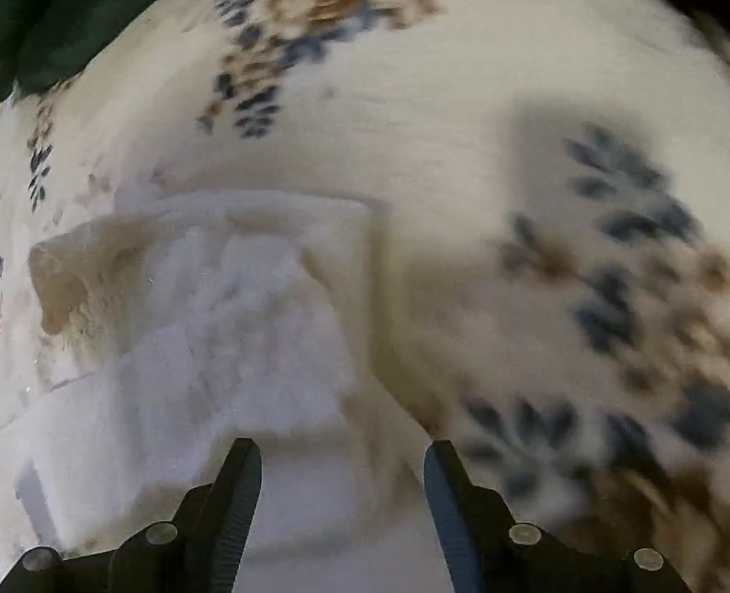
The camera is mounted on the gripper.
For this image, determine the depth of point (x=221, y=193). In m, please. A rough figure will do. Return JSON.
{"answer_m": 0.31}

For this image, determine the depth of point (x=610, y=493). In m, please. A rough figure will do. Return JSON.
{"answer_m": 0.21}

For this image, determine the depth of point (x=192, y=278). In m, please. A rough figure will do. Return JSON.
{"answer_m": 0.30}

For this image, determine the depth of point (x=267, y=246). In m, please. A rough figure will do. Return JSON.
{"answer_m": 0.28}

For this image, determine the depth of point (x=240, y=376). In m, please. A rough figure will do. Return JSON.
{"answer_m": 0.28}

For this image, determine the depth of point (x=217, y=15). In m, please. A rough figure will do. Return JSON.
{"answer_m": 0.34}

